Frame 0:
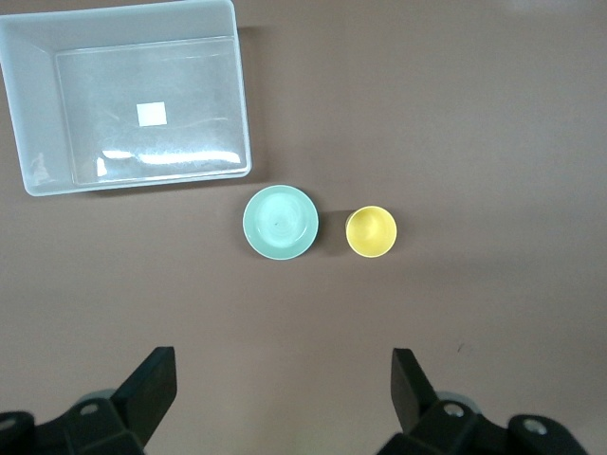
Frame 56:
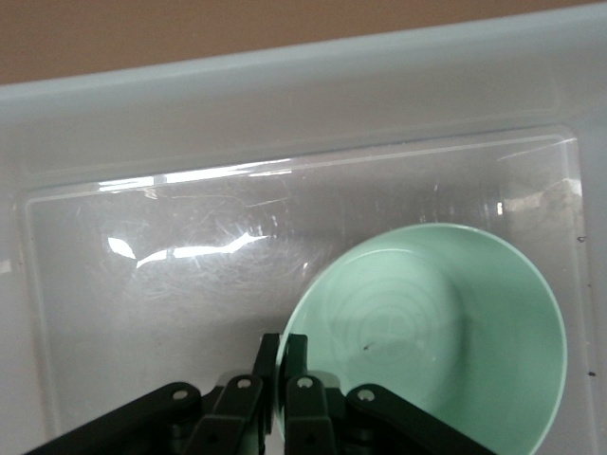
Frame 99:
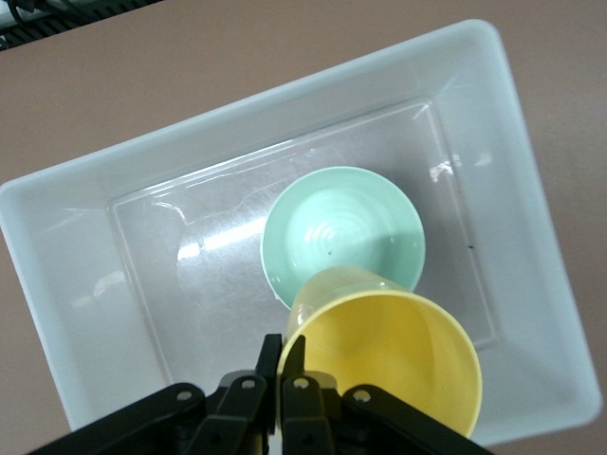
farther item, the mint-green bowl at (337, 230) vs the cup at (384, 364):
mint-green bowl
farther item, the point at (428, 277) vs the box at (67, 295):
point at (428, 277)
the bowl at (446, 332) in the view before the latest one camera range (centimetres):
18.8
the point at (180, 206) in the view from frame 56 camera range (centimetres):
19.3
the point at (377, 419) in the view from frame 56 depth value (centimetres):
10.0
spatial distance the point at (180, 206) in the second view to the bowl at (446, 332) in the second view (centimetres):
15.3
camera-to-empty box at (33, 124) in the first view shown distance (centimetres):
53.6
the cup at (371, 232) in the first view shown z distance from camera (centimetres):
61.4
